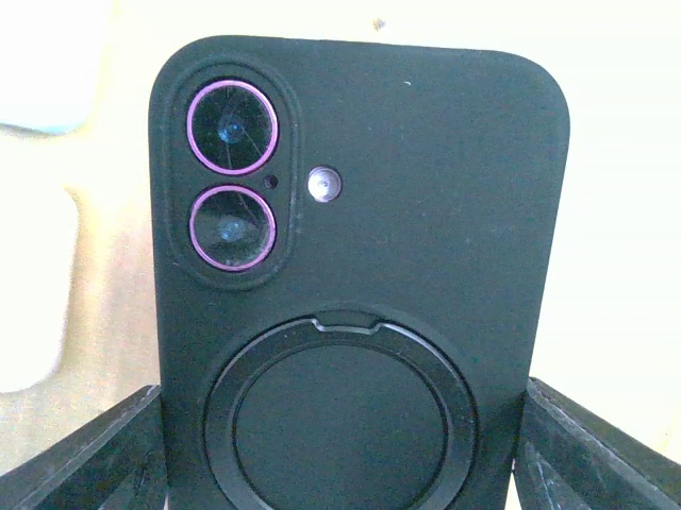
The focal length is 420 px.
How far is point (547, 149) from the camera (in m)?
0.07
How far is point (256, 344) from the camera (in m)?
0.08
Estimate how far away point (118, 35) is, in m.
0.15
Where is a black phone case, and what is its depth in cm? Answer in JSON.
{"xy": [443, 140], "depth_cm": 7.4}
